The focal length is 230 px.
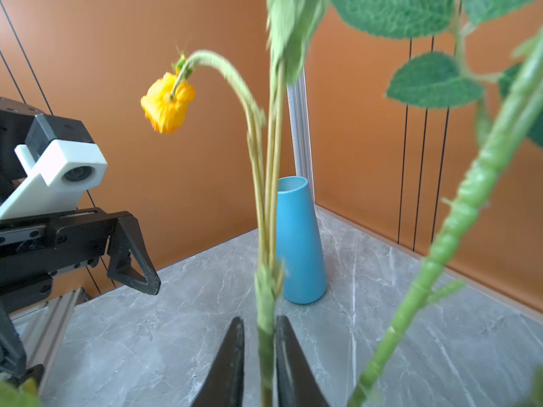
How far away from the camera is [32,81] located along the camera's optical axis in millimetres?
438

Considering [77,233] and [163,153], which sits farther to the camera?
[163,153]

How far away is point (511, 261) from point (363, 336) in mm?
279

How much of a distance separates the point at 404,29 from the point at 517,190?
44.5cm

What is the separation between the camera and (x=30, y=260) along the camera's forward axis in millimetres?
179

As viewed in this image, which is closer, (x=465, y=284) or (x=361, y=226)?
(x=465, y=284)

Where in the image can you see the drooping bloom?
[167,102]

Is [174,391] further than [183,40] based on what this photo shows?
No

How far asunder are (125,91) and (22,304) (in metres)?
0.49

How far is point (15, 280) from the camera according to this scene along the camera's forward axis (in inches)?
6.88

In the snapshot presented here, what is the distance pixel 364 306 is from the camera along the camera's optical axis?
0.42 m

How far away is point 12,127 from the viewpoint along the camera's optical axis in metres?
0.18

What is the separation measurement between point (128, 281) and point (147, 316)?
1.007ft

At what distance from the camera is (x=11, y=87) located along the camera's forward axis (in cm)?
42.6

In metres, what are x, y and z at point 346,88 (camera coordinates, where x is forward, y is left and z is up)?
(0.576, -0.187, 0.272)

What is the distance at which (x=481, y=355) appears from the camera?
1.089 feet

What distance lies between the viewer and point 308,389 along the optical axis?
0.201 ft

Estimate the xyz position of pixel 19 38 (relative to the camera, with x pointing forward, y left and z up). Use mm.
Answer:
(412, 497, 305)

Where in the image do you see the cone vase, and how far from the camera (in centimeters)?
[299, 247], 39.7 centimeters
